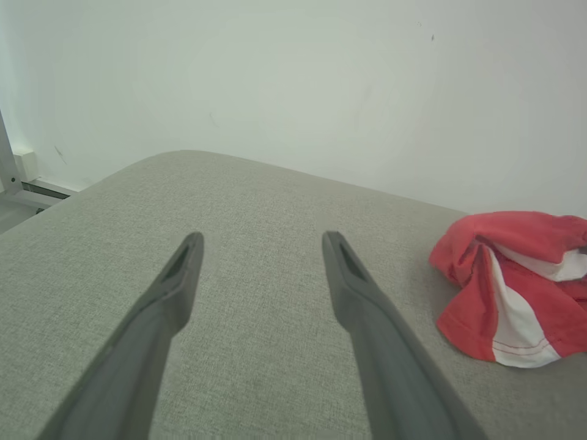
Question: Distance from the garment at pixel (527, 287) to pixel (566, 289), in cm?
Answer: Approximately 5.6 centimetres.

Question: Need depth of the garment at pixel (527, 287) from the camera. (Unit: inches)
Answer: The camera is 9.3 inches from the garment at pixel (527, 287).

